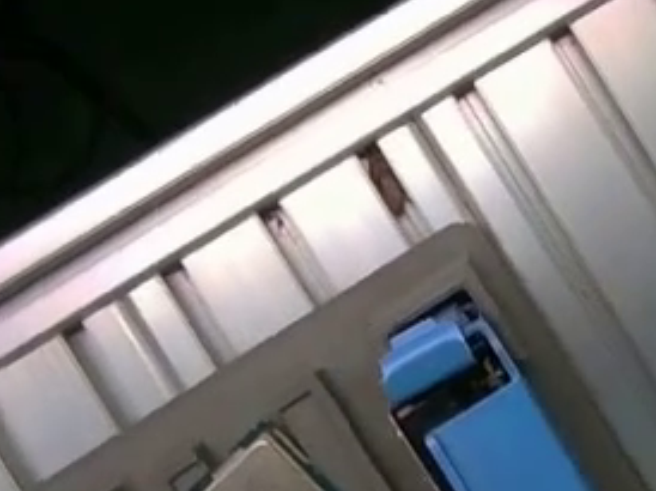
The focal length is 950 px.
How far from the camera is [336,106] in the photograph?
341 millimetres

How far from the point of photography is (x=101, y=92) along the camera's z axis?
3.953 ft

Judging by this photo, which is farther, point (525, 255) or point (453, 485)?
point (525, 255)

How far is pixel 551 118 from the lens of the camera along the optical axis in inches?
12.89

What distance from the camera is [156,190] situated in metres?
0.346

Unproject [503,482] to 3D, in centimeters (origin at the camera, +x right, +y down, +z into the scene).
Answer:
(3.2, 4.3, 17.2)

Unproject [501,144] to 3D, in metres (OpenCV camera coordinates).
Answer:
(0.062, -0.036, 0.331)

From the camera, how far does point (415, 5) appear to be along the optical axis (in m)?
0.332

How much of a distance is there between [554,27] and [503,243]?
7.9 centimetres

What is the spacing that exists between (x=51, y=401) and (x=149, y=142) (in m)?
0.871

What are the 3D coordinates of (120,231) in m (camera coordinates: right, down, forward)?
(-0.071, -0.005, 0.351)

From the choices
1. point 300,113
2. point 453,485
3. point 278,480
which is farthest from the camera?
point 300,113

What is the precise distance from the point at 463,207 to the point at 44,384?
0.158 metres

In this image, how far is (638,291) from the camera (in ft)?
1.059

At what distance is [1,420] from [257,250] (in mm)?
107

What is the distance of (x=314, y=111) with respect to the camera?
0.342 m

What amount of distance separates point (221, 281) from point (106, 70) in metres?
0.916

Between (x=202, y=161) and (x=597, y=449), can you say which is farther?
(x=202, y=161)

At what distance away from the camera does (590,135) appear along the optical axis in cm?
32.5

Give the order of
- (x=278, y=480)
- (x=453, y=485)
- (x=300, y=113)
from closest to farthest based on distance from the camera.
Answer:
(x=453, y=485) < (x=278, y=480) < (x=300, y=113)

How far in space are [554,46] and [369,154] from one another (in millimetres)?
76

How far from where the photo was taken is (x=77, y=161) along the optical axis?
1.214m

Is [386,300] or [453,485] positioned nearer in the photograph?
[453,485]
